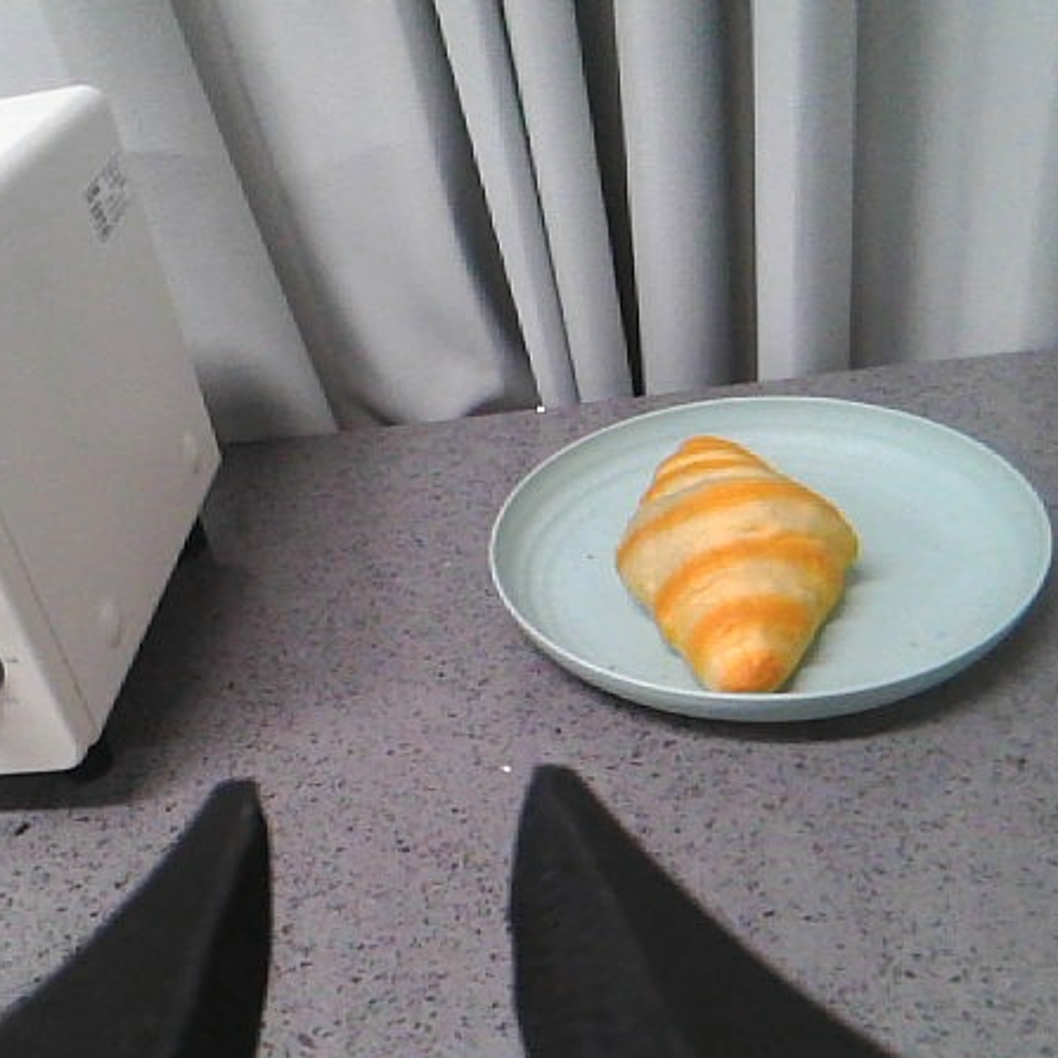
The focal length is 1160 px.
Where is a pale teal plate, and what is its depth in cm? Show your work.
Pixel: (955, 538)
Opposite edges: (491, 559), (1049, 559)
Apparent span = 1049 − 491 = 558 px
True span ≈ 19.7 cm
Distance = focal length × true span ÷ apparent span = 1160 × 19.7 ÷ 558 = 41.0 cm
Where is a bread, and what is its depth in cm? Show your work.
Pixel: (734, 555)
Opposite edges: (636, 511), (821, 627)
Apparent span = √((821 − 636)² + (627 − 511)²) = 218 px
True span ≈ 7.9 cm
Distance = focal length × true span ÷ apparent span = 1160 × 7.9 ÷ 218 = 42.0 cm
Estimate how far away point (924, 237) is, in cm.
57.6
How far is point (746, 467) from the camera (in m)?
0.444
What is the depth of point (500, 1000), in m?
0.327
